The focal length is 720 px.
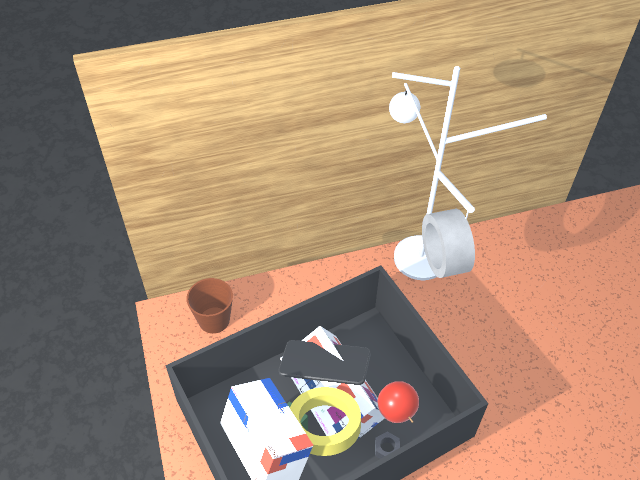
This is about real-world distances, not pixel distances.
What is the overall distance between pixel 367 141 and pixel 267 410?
842mm

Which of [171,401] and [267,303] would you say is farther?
[267,303]

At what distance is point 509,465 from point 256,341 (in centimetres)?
45.4

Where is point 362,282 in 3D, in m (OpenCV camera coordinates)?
(0.073, 0.073, 1.249)

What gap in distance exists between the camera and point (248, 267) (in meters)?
1.945

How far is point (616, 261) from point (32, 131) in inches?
90.40

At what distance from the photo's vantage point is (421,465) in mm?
1144

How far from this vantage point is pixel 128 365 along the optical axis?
2213mm

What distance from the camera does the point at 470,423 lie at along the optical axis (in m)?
1.119

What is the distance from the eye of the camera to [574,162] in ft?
6.613

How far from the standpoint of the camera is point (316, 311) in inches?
48.72

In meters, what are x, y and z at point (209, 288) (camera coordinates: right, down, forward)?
(-0.199, 0.087, 1.301)

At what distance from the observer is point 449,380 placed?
1.169m

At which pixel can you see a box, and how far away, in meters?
(265,432), 1.008 meters

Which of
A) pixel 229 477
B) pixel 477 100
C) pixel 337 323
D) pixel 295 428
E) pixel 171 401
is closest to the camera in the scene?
pixel 295 428

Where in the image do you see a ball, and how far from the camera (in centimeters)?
(403, 108), 129.6 centimeters

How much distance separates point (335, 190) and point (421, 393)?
708 mm

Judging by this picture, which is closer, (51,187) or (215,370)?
(215,370)

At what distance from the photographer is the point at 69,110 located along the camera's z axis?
9.655 ft
